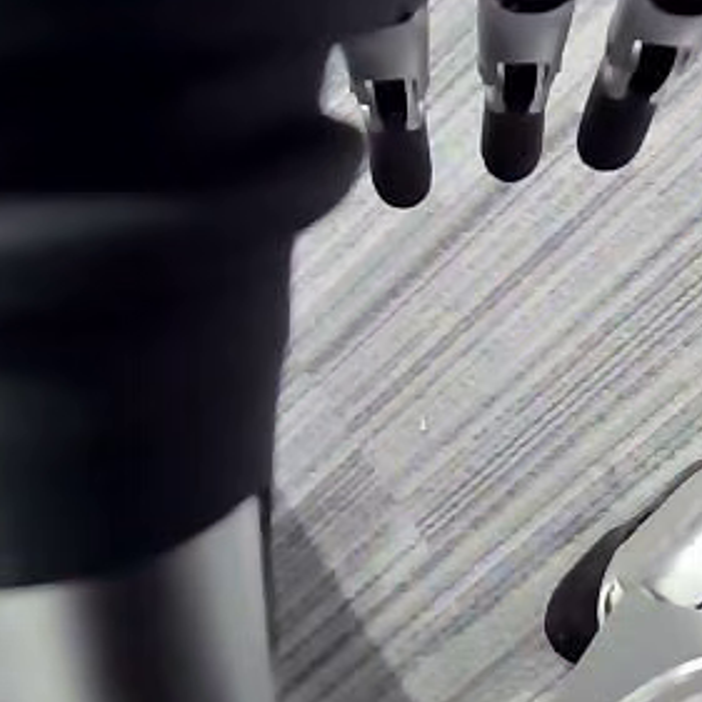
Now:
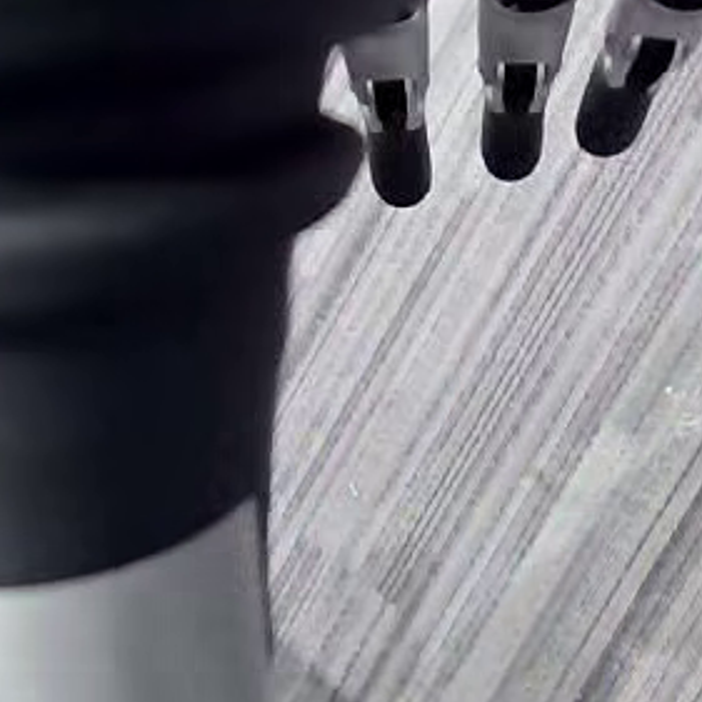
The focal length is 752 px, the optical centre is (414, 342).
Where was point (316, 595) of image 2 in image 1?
[355, 509]
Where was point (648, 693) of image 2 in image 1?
out of view
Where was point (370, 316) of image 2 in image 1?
[493, 263]
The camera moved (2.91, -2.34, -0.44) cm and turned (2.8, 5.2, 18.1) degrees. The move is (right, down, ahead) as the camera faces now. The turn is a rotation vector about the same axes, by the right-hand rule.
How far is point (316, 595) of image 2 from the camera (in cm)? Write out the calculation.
Same point in image 1: (355, 509)
Lens distortion: small
Corrected for the turn = (355, 509) rotated by (-2.8, -5.2, -18.1) degrees = (348, 570)
Shift in x = 348 - 316 = 32 px
Pixels from centre = 348 - 414 = -66 px
Depth = (focal length * move right - pixels from centre * move ahead) / shift = (752 * 2.91 - (-66) * (-0.44)) / 32 = (2188.32 - 29.04) / 32 = 2159.28 / 32 = 67.5 cm
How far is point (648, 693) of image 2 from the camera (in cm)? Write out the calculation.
Same point in image 1: out of view, so can't triangulate
Depth by eye ≈ 58.0 cm
